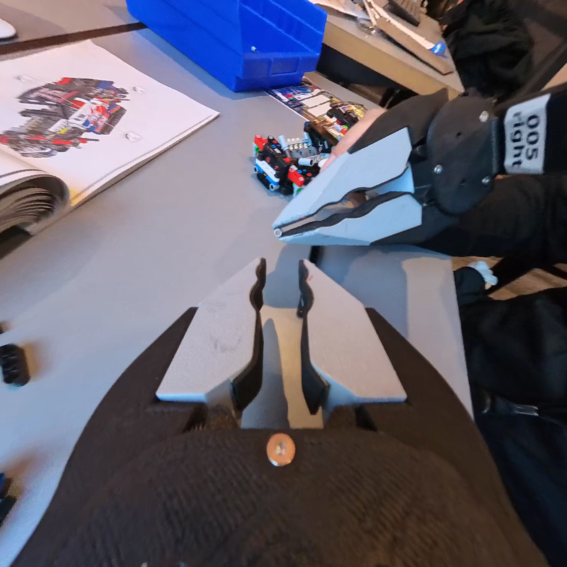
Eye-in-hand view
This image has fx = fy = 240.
the point at (203, 323) depth value (cm) = 8.7
measured depth of the open instruction booklet at (92, 122) (cm) = 24.6
the point at (154, 19)/the blue bin at (233, 40) farther from lens = point at (154, 19)
farther object (the grey table at (184, 245) | the partly built Lego assembly at (285, 159)) = partly built Lego assembly
